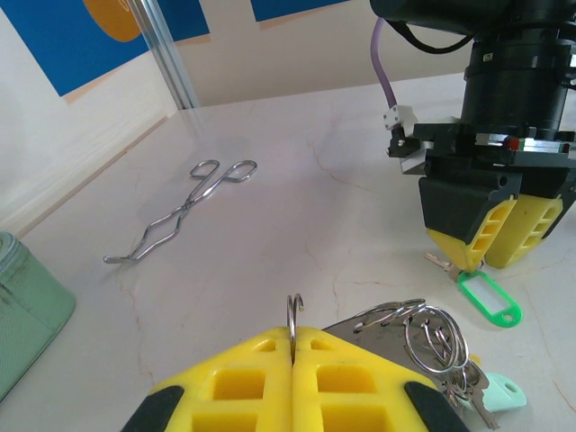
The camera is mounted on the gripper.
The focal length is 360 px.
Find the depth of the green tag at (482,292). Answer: The camera is 25.0 cm from the green tag at (482,292).
